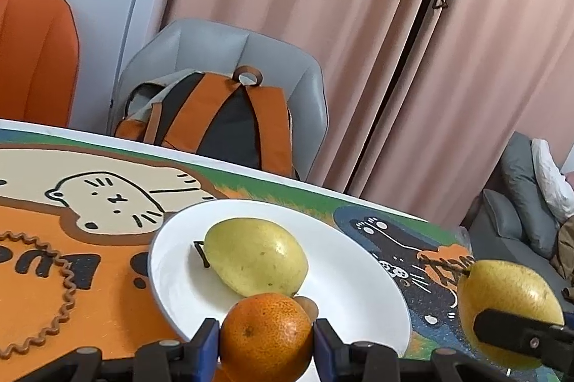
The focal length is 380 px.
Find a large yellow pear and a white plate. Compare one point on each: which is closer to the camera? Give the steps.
Large yellow pear: pixel (256, 257), depth ≈ 26.1 cm
White plate: pixel (351, 289), depth ≈ 33.0 cm
Depths: 26.1 < 33.0
Closer: large yellow pear
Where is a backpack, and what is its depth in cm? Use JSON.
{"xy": [225, 118], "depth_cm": 71.5}
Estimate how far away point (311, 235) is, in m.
0.357
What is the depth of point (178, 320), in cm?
22.1
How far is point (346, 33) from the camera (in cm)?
136.2
